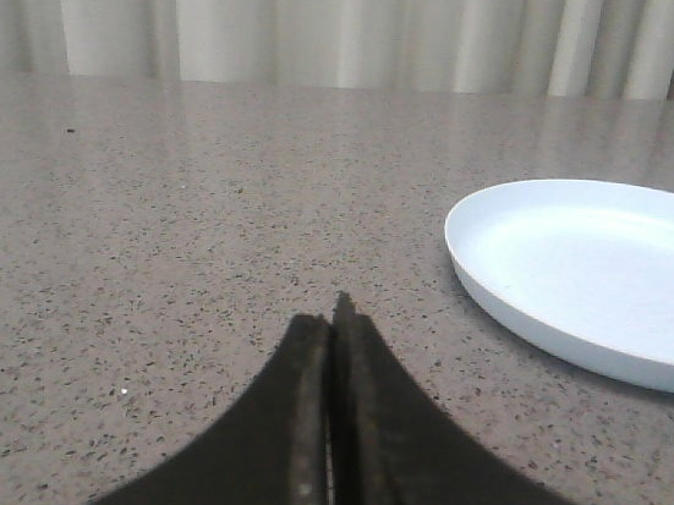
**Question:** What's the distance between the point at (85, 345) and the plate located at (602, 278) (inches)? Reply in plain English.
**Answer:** 9.7 inches

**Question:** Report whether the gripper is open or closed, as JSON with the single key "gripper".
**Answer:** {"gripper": "closed"}

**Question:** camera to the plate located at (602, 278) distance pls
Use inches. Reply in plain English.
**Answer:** Roughly 12.1 inches.

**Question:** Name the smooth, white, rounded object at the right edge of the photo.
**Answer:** A white plate

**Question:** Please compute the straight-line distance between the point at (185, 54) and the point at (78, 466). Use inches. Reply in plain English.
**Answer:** That's roughly 22.4 inches.

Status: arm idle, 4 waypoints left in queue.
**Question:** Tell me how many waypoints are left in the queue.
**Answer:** There are 4 waypoints left in the queue.

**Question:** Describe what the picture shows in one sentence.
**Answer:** A white plate sits on the right of a speckled brownish-grey surface, with dark gripper fingers at the bottom centre and a pale, vertically lined background.

